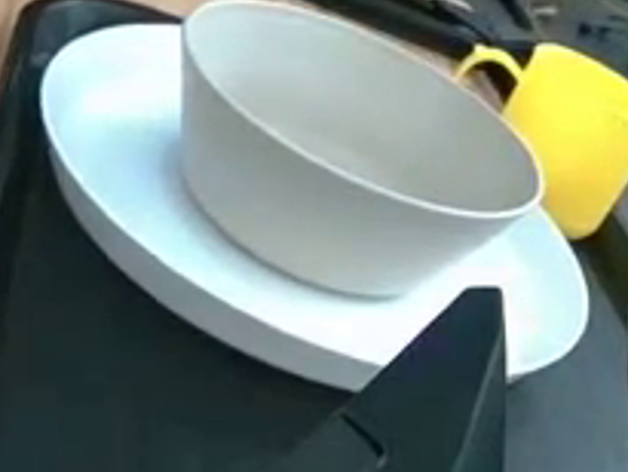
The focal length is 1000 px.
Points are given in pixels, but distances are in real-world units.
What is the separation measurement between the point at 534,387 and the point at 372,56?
181 mm

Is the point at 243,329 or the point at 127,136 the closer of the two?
the point at 243,329

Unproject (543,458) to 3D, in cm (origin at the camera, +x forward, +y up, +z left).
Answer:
(39.0, -8.7, -9.1)

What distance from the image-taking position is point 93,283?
1.227 ft

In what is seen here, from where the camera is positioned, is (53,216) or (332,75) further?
(332,75)

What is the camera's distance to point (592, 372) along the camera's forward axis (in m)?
0.464

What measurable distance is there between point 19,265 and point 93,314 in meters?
0.031

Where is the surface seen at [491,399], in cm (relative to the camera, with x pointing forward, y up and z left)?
(8.1, -1.3, -1.5)

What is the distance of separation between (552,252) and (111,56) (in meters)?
0.227

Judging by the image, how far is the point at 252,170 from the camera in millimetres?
388

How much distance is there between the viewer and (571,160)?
0.532m

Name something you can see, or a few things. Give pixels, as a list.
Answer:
- bowl (350,145)

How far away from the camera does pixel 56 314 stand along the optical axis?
13.92 inches

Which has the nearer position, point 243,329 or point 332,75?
point 243,329

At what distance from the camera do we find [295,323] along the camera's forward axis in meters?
0.390

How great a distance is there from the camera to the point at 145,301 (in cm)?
37.6

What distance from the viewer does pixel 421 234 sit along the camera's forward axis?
385mm

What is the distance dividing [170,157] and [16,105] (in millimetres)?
67
